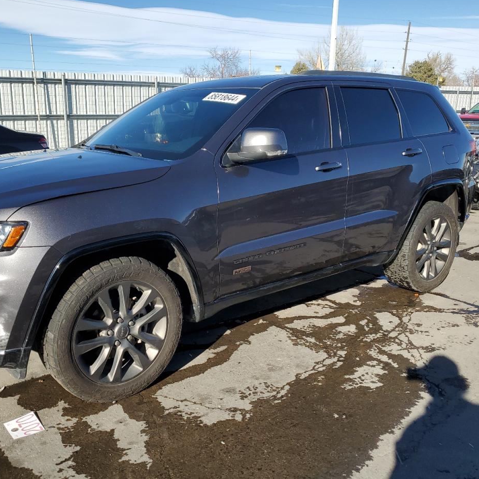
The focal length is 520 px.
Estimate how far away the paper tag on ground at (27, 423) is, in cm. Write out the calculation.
Opposite edges: (8, 433), (39, 420)
Actual span ≈ 18.7 cm
Span in the image = sqrt((39 - 8)^2 + (433 - 420)^2) = 34 px
Distance from the camera = focal length * actual span / span in the image = 520 * 18.7 / 34 = 286.0 cm
